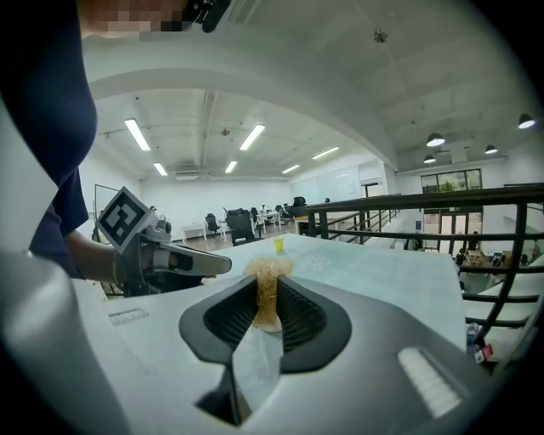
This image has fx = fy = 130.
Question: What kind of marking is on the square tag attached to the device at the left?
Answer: The tag has a blocky black-and-white pattern, like a printed fiducial marker.

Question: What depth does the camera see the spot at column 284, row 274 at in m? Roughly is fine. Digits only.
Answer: 0.1

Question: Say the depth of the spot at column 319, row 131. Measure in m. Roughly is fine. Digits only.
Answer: 4.0

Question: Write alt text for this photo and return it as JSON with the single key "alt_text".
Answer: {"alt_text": "Fisheye view of black gripper fingers holding a tan object over a pale table in a bright office, with a person at the left and a dark railing at the right."}

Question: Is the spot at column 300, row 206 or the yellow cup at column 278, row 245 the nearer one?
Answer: yellow cup at column 278, row 245

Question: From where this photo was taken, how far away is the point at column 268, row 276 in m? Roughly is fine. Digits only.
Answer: 0.1

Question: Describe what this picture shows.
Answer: A gripper with black ribbed fingers holds a tan object over a pale table, with a person and a second gripper device at the left and a white-walled office with a dark railing behind.

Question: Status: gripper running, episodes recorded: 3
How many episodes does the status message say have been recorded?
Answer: The status message says 3 episodes have been recorded.

